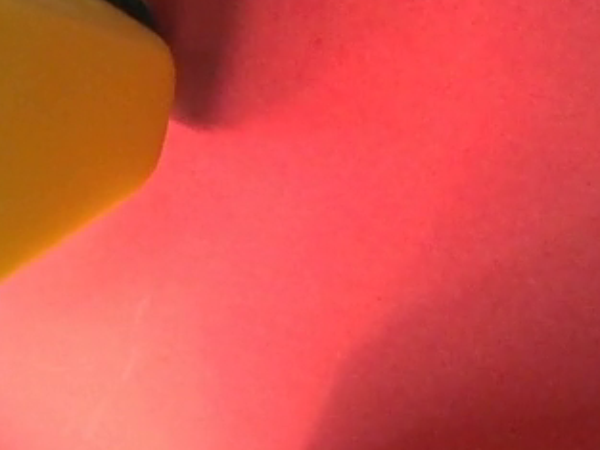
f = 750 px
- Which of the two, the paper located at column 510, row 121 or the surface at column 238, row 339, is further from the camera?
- the surface at column 238, row 339
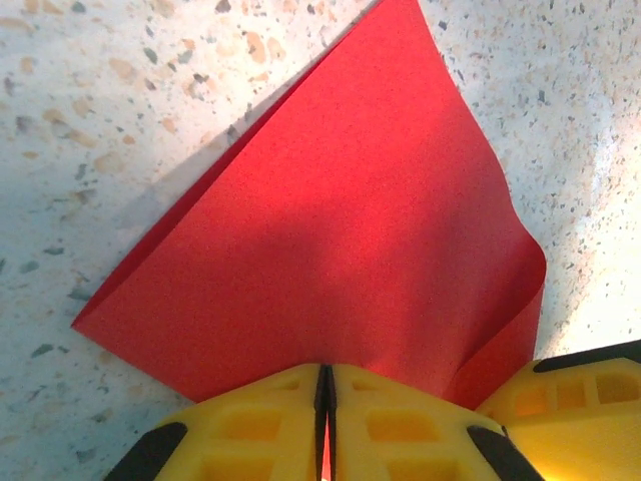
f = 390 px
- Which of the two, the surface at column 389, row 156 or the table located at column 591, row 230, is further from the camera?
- the table located at column 591, row 230
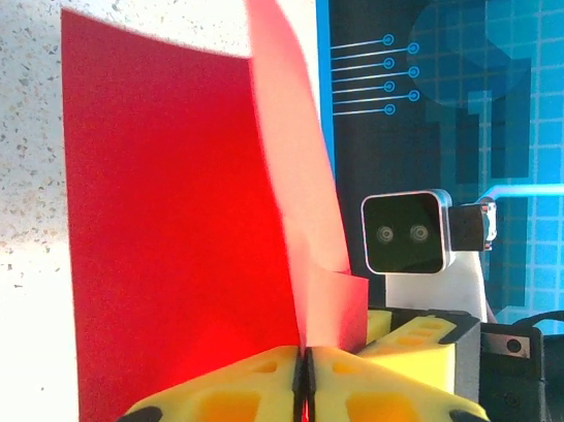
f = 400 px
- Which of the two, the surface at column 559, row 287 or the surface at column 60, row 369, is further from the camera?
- the surface at column 559, row 287
